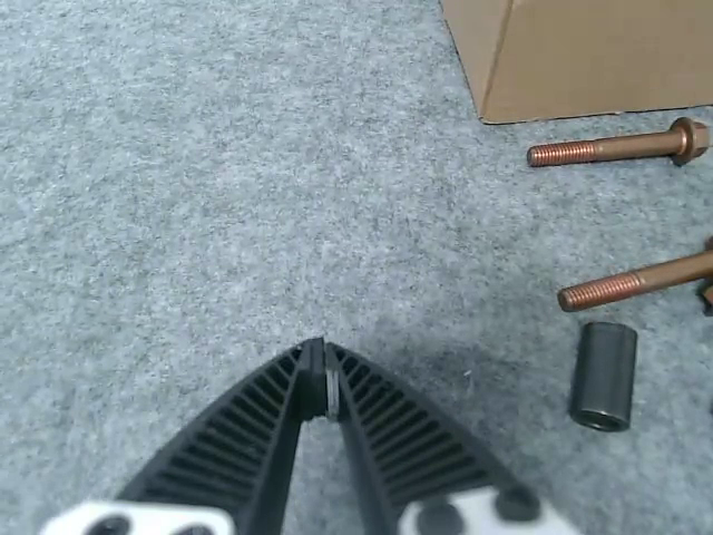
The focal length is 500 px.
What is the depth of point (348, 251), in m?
0.21
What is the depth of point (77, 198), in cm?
22.4
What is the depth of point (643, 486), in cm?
16.4
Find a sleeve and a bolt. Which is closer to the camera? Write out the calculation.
Sleeve: pixel (602, 373), depth: about 16.7 cm
Bolt: pixel (613, 146), depth: about 22.3 cm
Depths: 16.7 < 22.3
Closer: sleeve
